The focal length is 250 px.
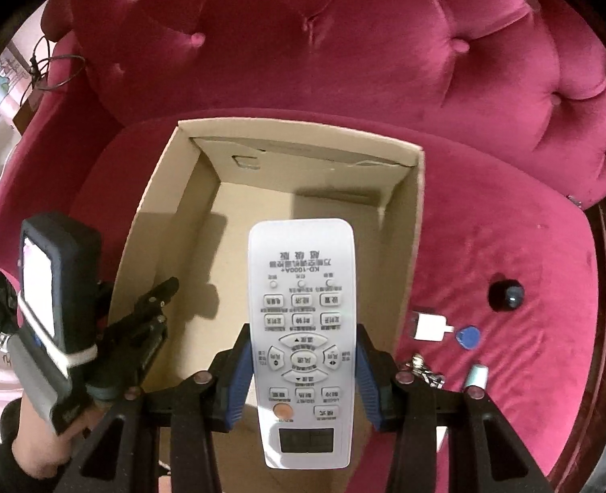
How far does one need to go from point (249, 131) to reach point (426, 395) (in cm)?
21.0

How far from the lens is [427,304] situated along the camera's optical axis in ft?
0.784

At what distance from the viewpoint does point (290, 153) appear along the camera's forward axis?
8.32 inches

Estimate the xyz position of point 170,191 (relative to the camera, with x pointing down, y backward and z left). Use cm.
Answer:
(-5.2, -20.1, 12.1)

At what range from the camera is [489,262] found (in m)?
0.241

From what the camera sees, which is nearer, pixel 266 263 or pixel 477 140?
pixel 266 263

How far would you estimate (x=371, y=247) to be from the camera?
0.259m

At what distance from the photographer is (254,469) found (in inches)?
6.00

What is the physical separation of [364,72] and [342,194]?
17.6 centimetres

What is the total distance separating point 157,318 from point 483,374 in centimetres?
32.9

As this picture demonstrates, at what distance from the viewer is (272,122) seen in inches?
6.96

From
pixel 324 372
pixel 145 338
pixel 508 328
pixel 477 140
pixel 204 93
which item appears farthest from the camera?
pixel 204 93

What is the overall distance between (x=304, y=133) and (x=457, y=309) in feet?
0.781

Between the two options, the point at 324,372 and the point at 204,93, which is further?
the point at 204,93

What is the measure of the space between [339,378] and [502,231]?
29.8cm

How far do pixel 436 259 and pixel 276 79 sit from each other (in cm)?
31.9

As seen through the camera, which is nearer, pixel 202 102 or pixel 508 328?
pixel 508 328

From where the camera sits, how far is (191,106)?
361 mm

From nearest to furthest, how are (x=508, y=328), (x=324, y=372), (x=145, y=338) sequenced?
(x=324, y=372)
(x=145, y=338)
(x=508, y=328)

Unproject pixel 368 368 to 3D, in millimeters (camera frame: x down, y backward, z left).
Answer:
(45, -82, -25)

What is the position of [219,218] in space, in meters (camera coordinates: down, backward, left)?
(-0.034, -0.285, 0.100)

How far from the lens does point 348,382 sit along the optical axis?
101mm

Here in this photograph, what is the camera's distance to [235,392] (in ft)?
0.246
